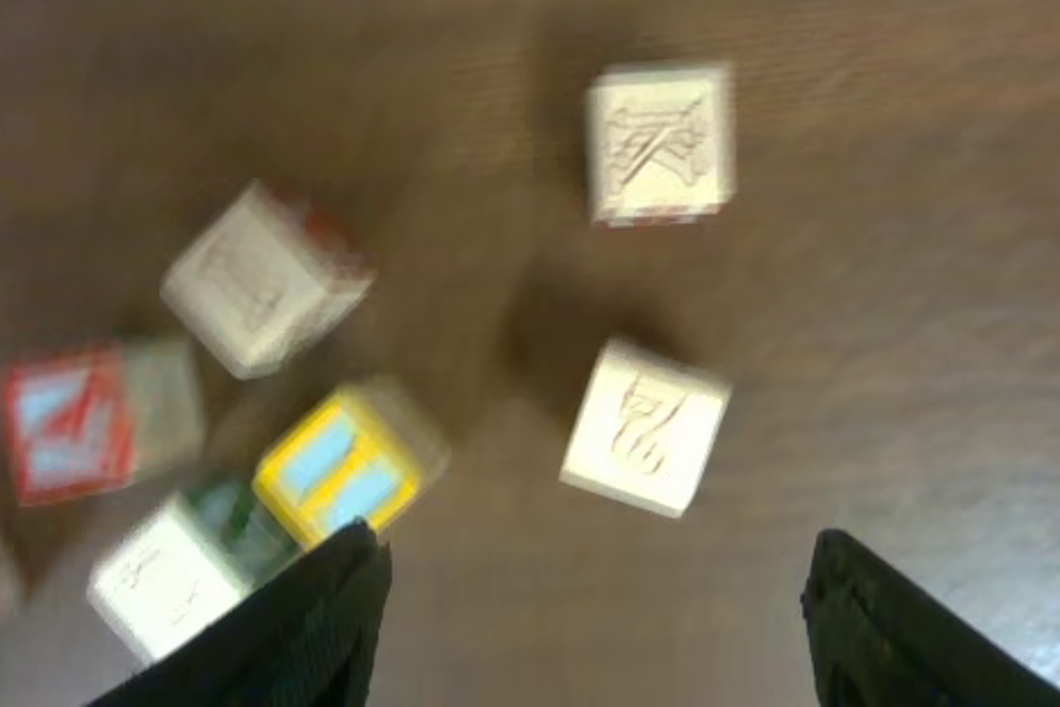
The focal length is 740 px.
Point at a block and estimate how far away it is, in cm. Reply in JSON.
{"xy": [655, 402], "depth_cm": 16.9}
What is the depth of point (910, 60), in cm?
19.6
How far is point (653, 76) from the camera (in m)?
0.169
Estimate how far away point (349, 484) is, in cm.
17.3
